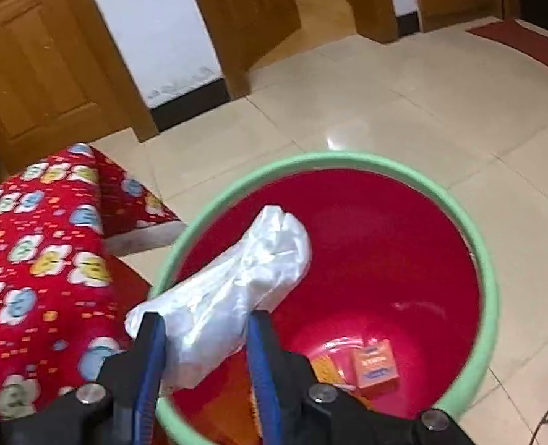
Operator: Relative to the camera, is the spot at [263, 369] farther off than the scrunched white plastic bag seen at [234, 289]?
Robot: no
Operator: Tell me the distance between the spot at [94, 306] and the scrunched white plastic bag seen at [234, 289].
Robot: ~15.7 cm
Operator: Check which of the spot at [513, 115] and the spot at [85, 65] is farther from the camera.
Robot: the spot at [85, 65]
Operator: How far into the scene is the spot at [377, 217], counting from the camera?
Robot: ~31.4 cm
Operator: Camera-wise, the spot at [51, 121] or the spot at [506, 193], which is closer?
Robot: the spot at [506, 193]
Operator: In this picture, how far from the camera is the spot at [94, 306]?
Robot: ~23.0 cm
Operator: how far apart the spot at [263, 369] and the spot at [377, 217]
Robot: ~24.3 cm
